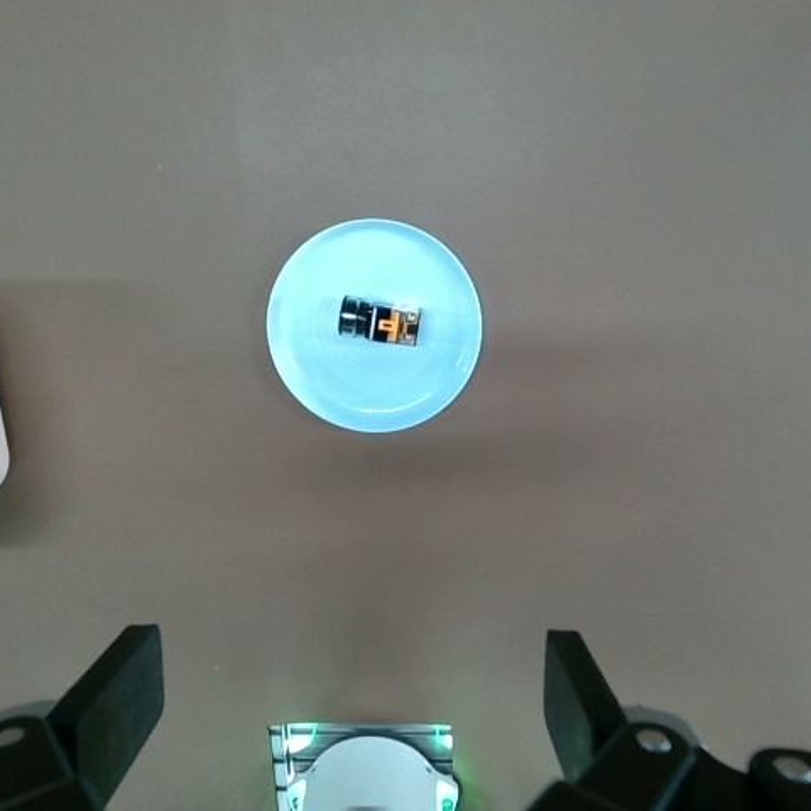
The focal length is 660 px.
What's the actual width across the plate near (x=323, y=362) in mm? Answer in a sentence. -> The width across the plate near (x=323, y=362) works out to 186mm.
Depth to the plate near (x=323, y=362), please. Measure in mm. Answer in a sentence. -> From where the picture was taken, the plate near (x=323, y=362) is about 588mm away.
